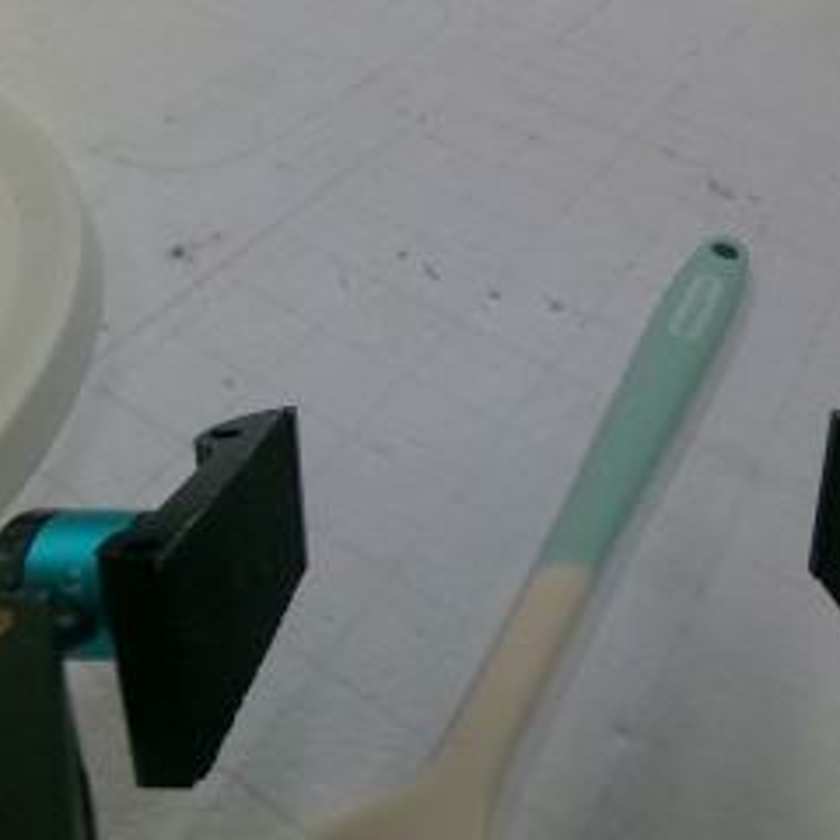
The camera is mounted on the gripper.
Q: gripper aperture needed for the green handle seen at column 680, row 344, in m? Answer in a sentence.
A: From the image, the width of the green handle seen at column 680, row 344 is estimated at 0.015 metres.
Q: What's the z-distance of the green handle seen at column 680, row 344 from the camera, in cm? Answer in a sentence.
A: From the lens, the green handle seen at column 680, row 344 is about 17.1 centimetres away.
